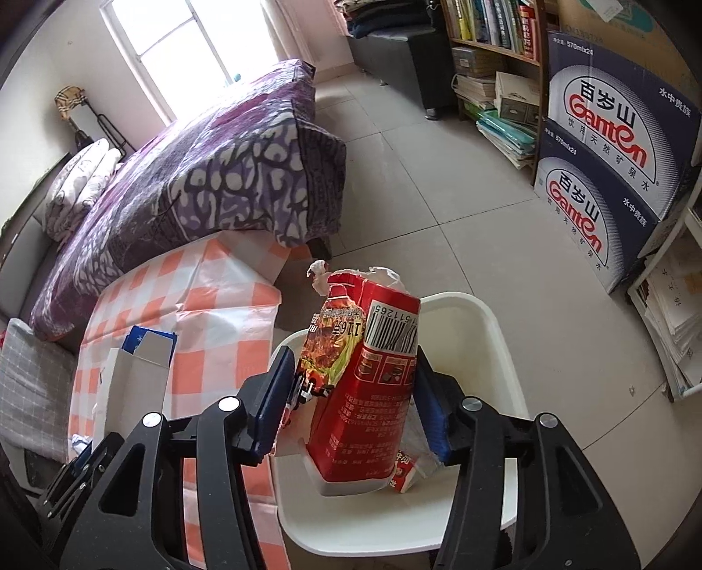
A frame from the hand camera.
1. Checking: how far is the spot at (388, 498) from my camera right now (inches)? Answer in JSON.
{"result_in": 11.5}
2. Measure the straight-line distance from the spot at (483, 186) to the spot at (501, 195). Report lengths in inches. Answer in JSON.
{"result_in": 2.5}
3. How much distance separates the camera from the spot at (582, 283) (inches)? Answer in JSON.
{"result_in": 17.4}
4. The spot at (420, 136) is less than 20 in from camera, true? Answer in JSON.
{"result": false}
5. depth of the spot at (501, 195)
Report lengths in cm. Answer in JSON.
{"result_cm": 63.4}
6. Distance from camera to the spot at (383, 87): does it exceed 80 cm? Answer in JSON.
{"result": true}
